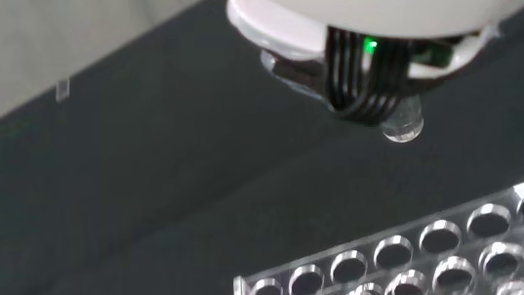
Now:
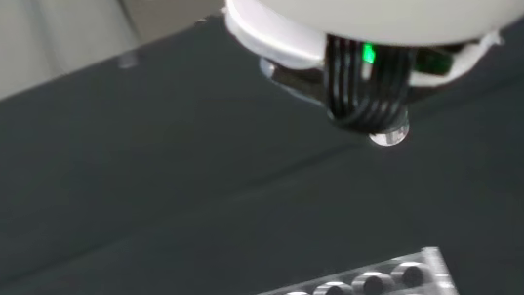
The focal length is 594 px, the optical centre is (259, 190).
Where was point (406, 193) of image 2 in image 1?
out of view
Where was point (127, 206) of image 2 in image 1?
[278, 134]
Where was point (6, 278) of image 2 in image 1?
[164, 221]
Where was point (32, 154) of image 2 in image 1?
[168, 96]
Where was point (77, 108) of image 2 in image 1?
[206, 44]
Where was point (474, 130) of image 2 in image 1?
out of view
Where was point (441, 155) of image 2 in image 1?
out of view
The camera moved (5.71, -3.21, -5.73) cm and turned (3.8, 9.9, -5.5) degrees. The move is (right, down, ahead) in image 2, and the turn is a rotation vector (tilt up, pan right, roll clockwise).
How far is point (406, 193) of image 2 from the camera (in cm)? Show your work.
In image 1: out of view, so can't triangulate
Depth by eye ≈ 49.7 cm
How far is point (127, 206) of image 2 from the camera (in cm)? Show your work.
In image 1: (278, 134)
Lens distortion: small
Corrected for the turn = (278, 134) rotated by (-3.8, -9.9, 5.5) degrees = (178, 170)
Disparity in x = 178 − 127 = 51 px
Pixels from centre = 178 − 259 = -81 px
Depth = (focal length × move right − pixels from centre × move ahead) / disparity = (594 × 5.71 − (-81) × (-5.73)) / 51 = (3391.74 − 464.13) / 51 = 2927.61 / 51 = 57.4 cm
